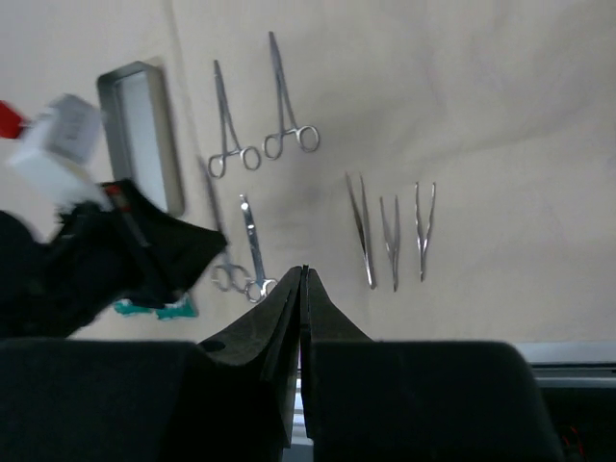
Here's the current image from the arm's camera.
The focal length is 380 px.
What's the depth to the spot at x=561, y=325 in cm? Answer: approximately 35.3 centimeters
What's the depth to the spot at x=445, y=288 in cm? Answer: approximately 38.8 centimeters
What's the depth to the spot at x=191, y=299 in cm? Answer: approximately 51.6 centimeters
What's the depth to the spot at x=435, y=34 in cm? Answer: approximately 36.0 centimeters
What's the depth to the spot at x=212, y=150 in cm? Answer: approximately 47.2 centimeters
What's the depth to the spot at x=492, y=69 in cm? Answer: approximately 34.6 centimeters
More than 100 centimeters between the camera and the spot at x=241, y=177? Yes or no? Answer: no
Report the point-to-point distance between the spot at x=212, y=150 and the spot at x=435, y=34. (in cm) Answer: approximately 28.4 centimeters
